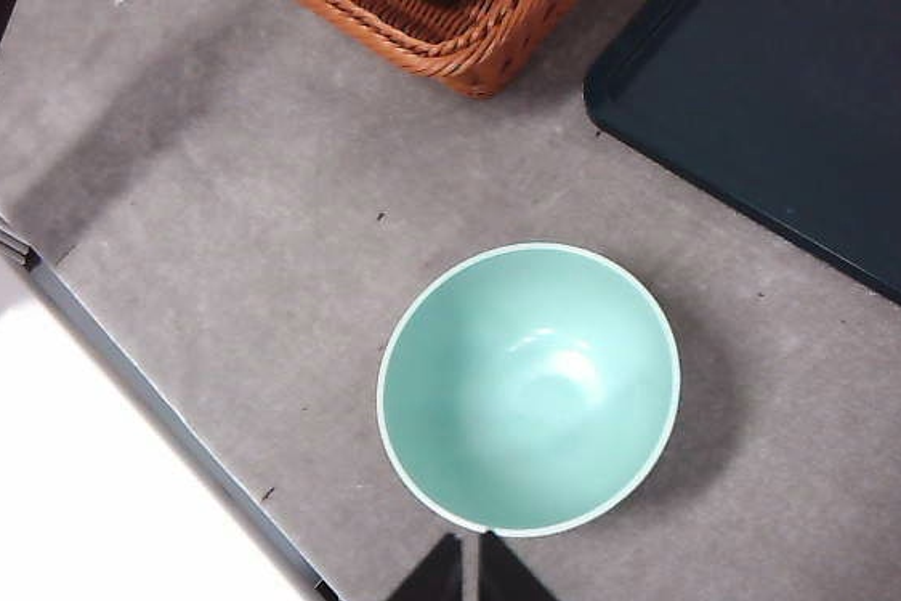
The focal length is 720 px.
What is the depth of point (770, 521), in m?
0.29
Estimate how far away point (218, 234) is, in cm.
42.3
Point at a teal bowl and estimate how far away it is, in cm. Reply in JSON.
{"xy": [529, 380], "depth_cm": 33.6}
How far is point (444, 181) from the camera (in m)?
0.39
